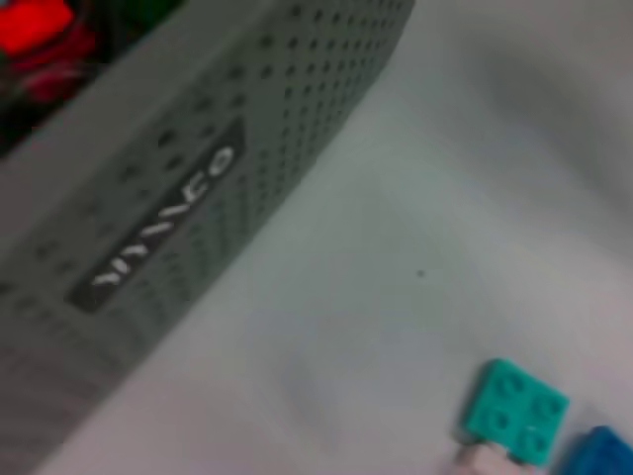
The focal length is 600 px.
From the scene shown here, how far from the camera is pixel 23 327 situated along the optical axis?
12.0 cm

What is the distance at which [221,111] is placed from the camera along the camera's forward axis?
128mm

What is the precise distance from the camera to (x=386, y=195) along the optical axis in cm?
26.5

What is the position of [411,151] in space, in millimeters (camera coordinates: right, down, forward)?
(46, -41, 274)

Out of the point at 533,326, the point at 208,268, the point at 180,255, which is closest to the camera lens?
the point at 180,255

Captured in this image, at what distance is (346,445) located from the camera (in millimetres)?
228

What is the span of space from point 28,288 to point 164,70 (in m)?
0.049

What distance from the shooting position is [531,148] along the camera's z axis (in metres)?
0.283

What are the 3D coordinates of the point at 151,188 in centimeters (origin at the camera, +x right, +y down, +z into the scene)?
(-3.3, -1.1, 12.5)

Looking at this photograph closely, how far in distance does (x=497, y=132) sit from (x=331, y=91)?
11.7 cm

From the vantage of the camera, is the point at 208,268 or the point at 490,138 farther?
the point at 490,138

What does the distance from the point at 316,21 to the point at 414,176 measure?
13.6 centimetres

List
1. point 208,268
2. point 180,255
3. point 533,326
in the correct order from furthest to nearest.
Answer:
point 533,326 > point 208,268 > point 180,255

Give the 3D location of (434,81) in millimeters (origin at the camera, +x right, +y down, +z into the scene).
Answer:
(60, -76, 289)

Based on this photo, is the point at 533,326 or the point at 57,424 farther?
the point at 533,326

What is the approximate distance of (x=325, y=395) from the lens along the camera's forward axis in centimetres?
23.3

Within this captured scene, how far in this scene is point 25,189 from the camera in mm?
84

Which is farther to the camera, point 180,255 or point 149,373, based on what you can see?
point 149,373

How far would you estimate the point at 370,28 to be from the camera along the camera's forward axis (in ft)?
0.628

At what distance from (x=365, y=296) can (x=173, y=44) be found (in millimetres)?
169

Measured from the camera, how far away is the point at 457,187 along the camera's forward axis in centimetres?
27.0

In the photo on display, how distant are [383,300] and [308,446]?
0.065m

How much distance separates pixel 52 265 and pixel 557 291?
0.212 metres
